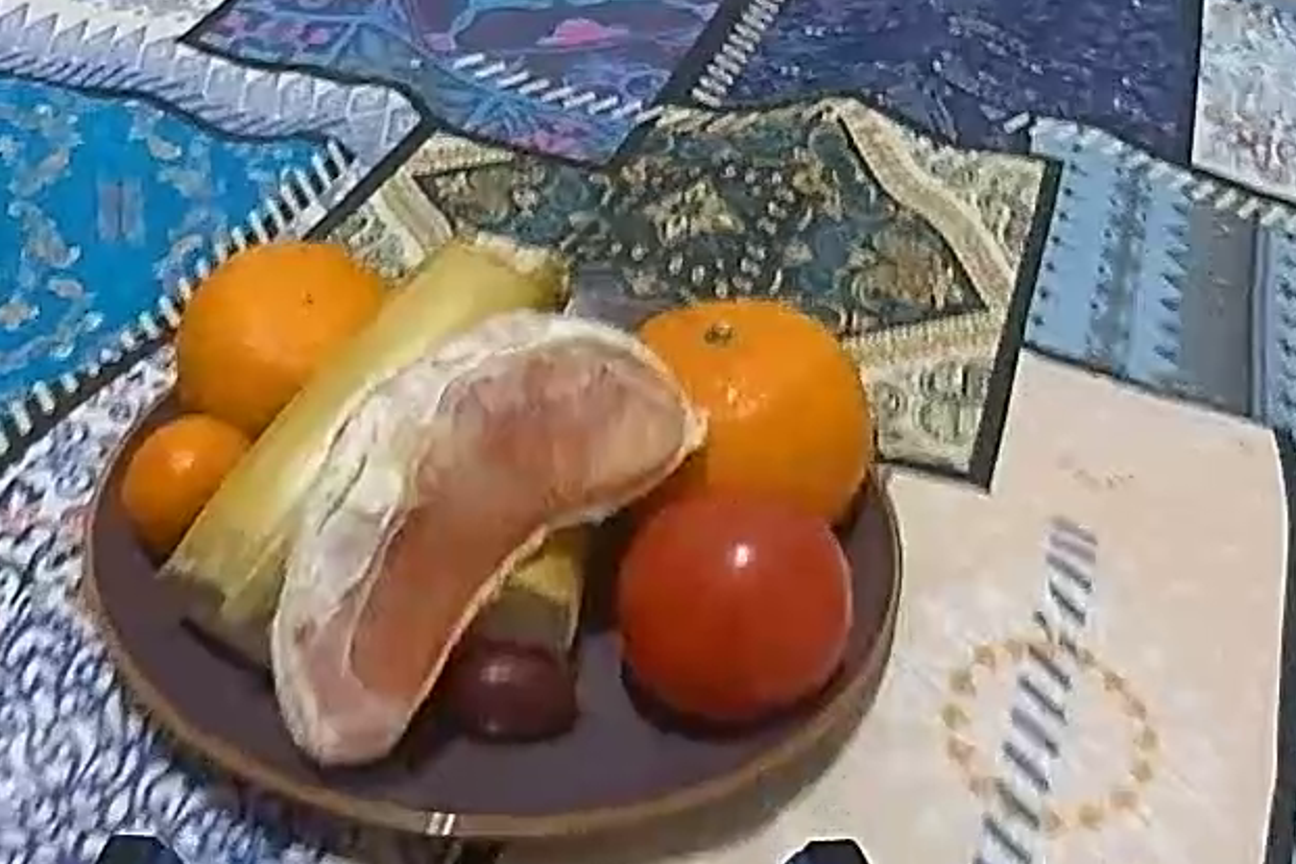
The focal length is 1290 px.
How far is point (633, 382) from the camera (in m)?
0.266
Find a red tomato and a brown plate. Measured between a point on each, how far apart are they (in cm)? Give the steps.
Red tomato: at (737, 583), depth ≈ 25.0 cm
Brown plate: at (610, 773), depth ≈ 25.6 cm
Offset across the image ≈ 4.5 cm
Depth offset = 25.6 − 25.0 = 0.6 cm
Straight-line distance = √(offset across the image² + depth offset²) = √(4.5² + 0.6²) = 4.5 cm
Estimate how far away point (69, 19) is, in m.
0.522
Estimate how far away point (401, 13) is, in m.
0.508
